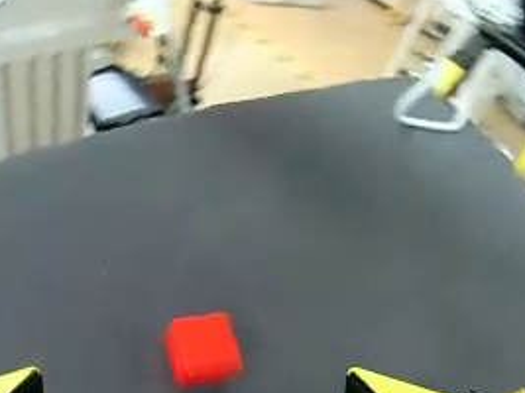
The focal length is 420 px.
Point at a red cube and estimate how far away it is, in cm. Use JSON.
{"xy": [203, 346], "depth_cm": 20.7}
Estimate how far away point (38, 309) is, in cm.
22.4
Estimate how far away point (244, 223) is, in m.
0.302
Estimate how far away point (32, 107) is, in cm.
58.1
